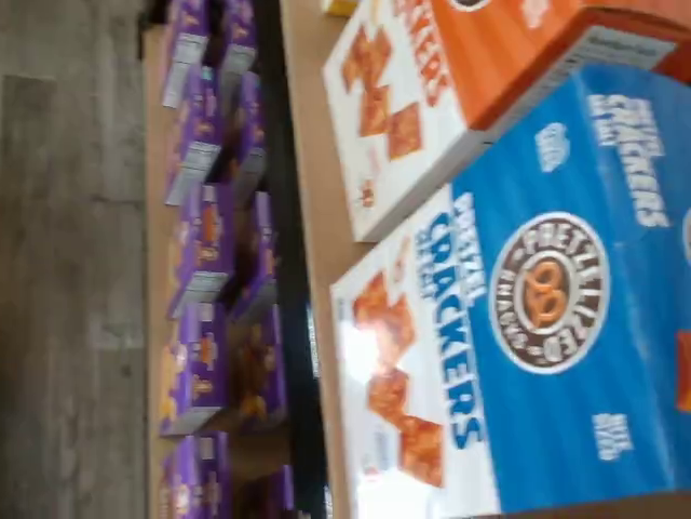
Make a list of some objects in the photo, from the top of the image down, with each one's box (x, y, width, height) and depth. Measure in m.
1. orange cracker box: [323, 0, 368, 241], 0.357 m
2. purple snack box: [162, 0, 47, 108], 1.036 m
3. purple snack box: [221, 0, 36, 89], 1.042 m
4. purple snack box: [165, 65, 57, 140], 0.945 m
5. blue cracker box: [435, 65, 256, 450], 0.218 m
6. purple snack box: [232, 72, 34, 131], 1.027 m
7. purple snack box: [168, 184, 66, 135], 0.868 m
8. purple snack box: [230, 191, 46, 136], 0.952 m
9. purple snack box: [161, 302, 67, 134], 0.802 m
10. purple snack box: [233, 305, 54, 125], 0.932 m
11. purple snack box: [173, 432, 58, 87], 0.763 m

